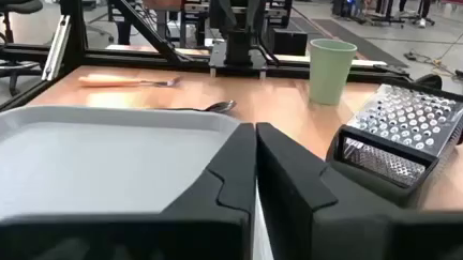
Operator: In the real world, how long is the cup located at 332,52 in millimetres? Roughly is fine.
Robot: ~121 millimeters
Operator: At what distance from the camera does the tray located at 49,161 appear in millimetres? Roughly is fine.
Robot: ~406 millimeters
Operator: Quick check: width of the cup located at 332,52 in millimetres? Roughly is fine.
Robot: ~69 millimeters
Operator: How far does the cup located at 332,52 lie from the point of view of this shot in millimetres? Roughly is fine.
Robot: ~614 millimeters
